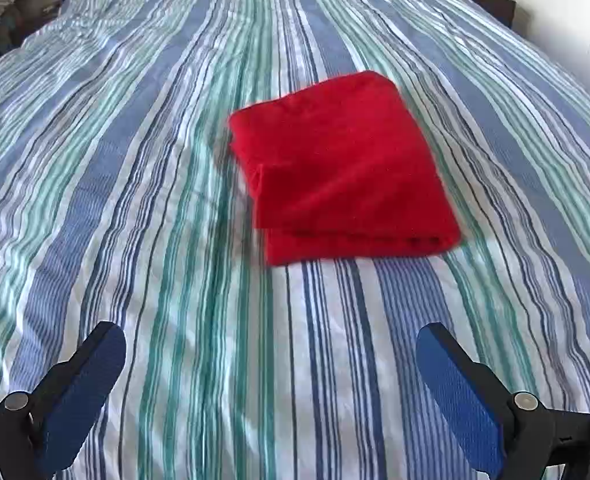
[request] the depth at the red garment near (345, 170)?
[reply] Around 31.4 cm
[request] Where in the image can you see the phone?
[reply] This photo doesn't show any phone.
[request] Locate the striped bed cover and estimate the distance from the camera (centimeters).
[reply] (181, 199), 33.9 cm
